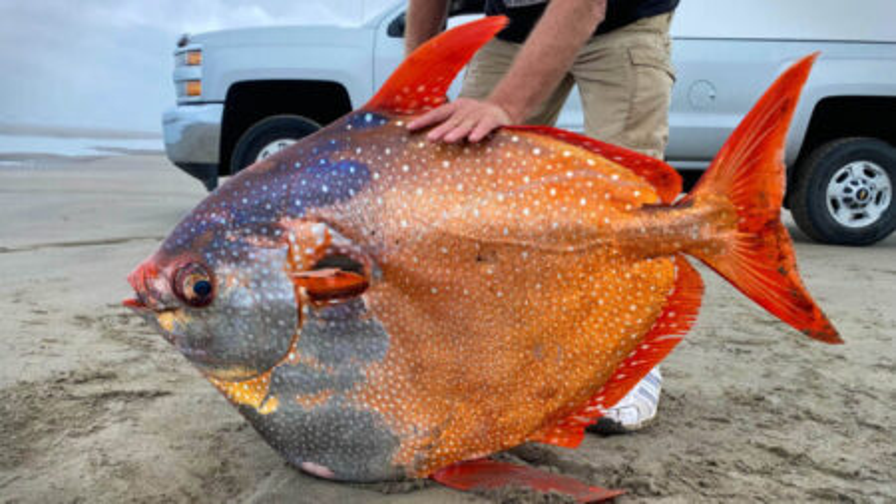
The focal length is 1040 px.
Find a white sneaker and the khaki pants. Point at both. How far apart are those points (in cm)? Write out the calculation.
White sneaker: at (632, 407), depth ≈ 171.4 cm
Khaki pants: at (602, 84), depth ≈ 186.5 cm
Difference across the image ≈ 55.4 cm
Depth difference = 186.5 - 171.4 = 15.1 cm
Distance = √(difference across the image² + depth difference²) = √(55.4² + 15.1²) = 57.4 cm
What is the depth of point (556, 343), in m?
1.364
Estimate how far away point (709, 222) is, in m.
1.334
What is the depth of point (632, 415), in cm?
171.4
